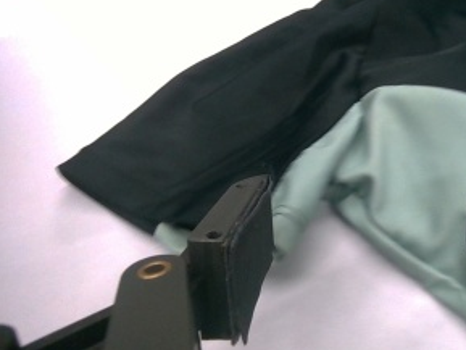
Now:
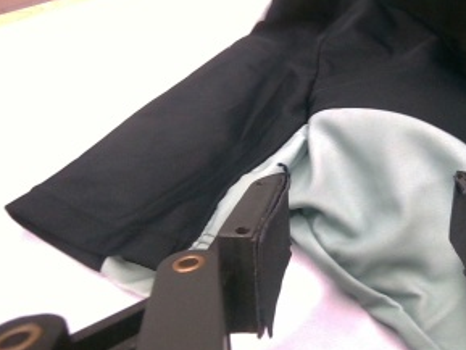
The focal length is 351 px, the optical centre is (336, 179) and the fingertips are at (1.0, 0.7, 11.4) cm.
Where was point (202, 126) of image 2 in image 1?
[250, 99]
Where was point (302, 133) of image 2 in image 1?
[356, 109]
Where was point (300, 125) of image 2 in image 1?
[353, 102]
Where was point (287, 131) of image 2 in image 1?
[341, 108]
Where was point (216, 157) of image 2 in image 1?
[266, 131]
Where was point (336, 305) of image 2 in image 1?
[397, 285]
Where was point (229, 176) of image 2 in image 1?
[287, 150]
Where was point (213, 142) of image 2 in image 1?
[262, 116]
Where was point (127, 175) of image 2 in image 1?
[176, 143]
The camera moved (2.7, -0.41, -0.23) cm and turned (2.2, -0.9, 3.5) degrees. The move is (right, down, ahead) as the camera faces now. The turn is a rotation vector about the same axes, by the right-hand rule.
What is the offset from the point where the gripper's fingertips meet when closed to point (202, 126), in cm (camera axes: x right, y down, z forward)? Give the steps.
In image 1: (250, 99)
Lens distortion: small
Corrected for the turn = (250, 99) rotated by (-2.2, 0.9, -3.5) degrees = (252, 118)
Disparity in x = 252 − 202 = 50 px
Pixels from centre = 252 − 336 = -84 px
Depth = (focal length × move right − pixels from centre × move ahead) ÷ disparity = (351 × 2.7 − (-84) × (-0.23)) ÷ 50 = (947.7 − 19.32) ÷ 50 = 928.38 ÷ 50 = 18.6 cm
Right of the camera = (x − centre x) × depth ÷ focal length = (202 − 336) × 18.6 ÷ 351 = -7.1 cm
Down from the camera = (y − centre y) × depth ÷ focal length = (126 − 179) × 18.6 ÷ 351 = -2.8 cm
From the fingertips = (right, down, depth) − fingertips = (-7.1, -2.8, 18.6) − (1.0, 0.7, 11.4) = (-8.1, -3.5, 7.2) cm
Would the fingertips close on that exact spot? no
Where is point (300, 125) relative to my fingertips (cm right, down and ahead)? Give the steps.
In image 1: (353, 102)
Lens distortion: small
Corrected for the turn = (353, 102) rotated by (-2.2, 0.9, -3.5) degrees = (354, 115)
Disparity in x = 354 − 300 = 54 px
Pixels from centre = 354 − 336 = 18 px
Depth = (focal length × move right − pixels from centre × move ahead) ÷ disparity = (351 × 2.7 − 18 × (-0.23)) ÷ 54 = (947.7 − (-4.14)) ÷ 54 = 951.84 ÷ 54 = 17.6 cm
Right of the camera = (x − centre x) × depth ÷ focal length = (300 − 336) × 17.6 ÷ 351 = -1.8 cm
Down from the camera = (y − centre y) × depth ÷ focal length = (125 − 179) × 17.6 ÷ 351 = -2.7 cm
From the fingertips = (right, down, depth) − fingertips = (-1.8, -2.7, 17.6) − (1.0, 0.7, 11.4) = (-2.8, -3.4, 6.2) cm
Would the fingertips close on that exact spot? no
